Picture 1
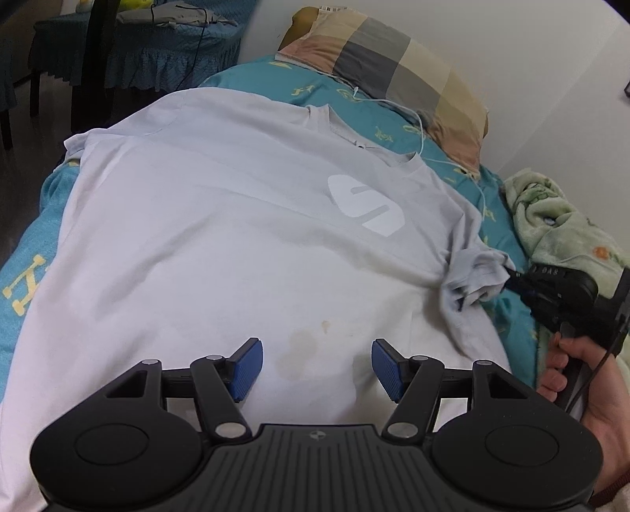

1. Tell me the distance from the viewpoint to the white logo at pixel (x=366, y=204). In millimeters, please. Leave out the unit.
291
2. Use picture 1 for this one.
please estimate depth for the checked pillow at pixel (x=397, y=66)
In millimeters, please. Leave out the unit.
699
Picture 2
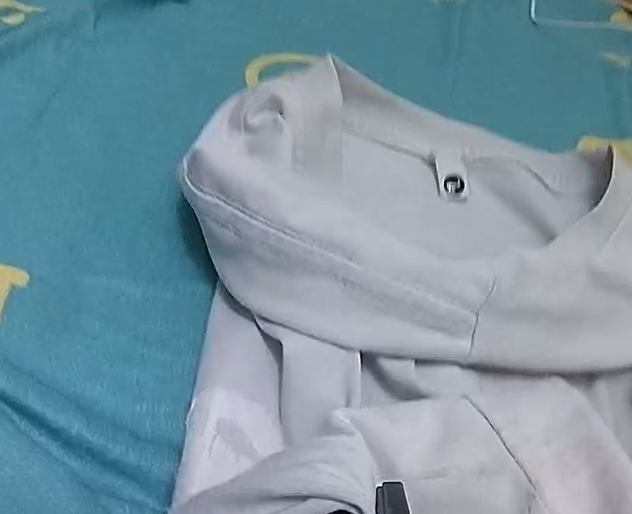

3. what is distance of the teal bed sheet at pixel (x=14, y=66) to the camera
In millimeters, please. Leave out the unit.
290
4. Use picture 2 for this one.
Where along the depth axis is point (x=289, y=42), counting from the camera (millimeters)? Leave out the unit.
380
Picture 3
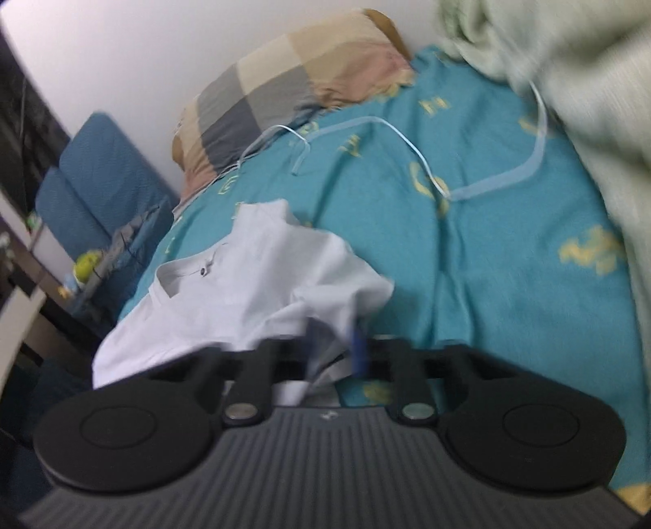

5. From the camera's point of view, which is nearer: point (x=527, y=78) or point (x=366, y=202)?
point (x=527, y=78)
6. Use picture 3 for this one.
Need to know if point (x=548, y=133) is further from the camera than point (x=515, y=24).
yes
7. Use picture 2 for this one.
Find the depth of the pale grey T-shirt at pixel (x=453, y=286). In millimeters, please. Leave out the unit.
198
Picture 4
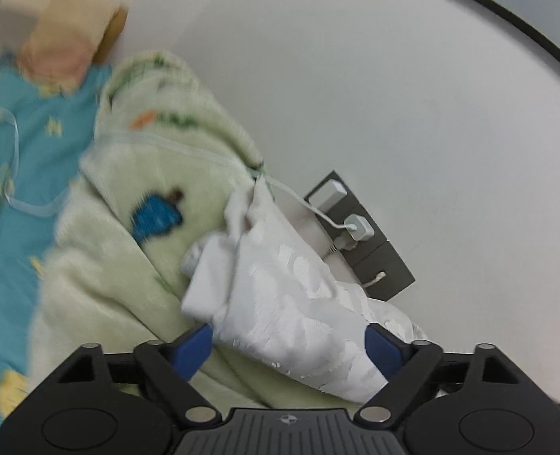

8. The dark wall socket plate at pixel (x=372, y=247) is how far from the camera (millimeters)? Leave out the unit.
491
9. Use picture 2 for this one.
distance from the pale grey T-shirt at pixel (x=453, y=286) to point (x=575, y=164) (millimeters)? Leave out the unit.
189
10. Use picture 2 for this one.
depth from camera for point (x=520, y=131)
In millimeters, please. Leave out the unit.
398
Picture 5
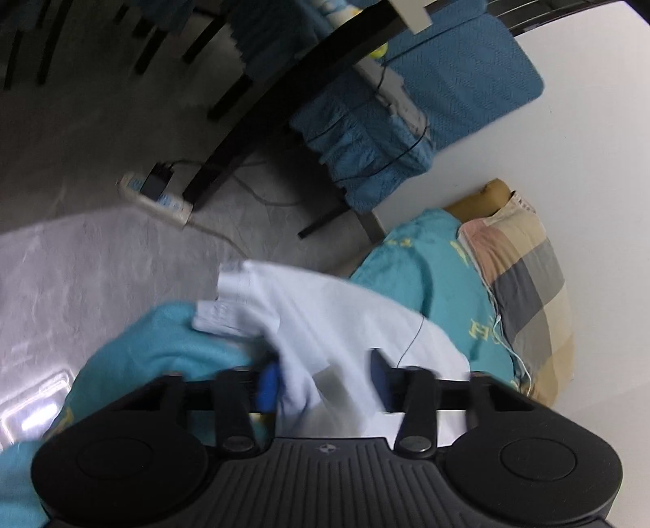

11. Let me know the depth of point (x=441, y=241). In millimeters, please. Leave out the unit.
509
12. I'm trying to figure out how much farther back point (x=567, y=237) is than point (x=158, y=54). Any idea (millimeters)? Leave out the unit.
156
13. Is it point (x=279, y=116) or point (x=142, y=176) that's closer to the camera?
point (x=279, y=116)
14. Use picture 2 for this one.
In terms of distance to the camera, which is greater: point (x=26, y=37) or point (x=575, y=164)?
point (x=575, y=164)
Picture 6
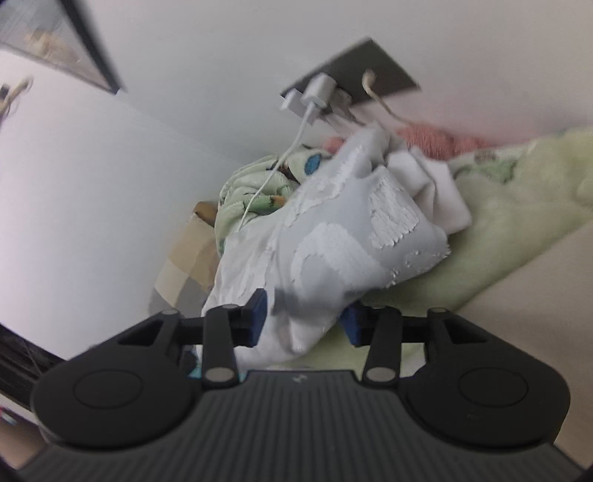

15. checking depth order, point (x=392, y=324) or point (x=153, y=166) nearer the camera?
point (x=392, y=324)
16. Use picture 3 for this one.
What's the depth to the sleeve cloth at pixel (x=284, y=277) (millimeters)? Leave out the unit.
201
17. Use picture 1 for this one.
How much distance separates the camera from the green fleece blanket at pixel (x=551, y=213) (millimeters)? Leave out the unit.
587
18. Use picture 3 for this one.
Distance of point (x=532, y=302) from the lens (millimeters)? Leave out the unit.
154
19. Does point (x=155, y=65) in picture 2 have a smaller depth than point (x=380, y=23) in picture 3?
yes
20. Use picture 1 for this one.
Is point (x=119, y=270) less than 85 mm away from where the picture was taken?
no
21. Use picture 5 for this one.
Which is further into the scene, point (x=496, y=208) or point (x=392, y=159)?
point (x=496, y=208)
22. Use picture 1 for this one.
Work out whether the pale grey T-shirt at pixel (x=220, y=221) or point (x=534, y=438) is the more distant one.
pale grey T-shirt at pixel (x=220, y=221)
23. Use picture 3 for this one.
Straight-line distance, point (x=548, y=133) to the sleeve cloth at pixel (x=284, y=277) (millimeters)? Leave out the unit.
274
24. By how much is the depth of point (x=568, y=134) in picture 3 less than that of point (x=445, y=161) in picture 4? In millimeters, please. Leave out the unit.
269
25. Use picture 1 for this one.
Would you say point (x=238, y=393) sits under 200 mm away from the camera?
yes
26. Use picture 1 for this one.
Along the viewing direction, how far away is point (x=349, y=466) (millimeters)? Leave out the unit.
49
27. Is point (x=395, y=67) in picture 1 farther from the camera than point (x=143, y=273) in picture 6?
no
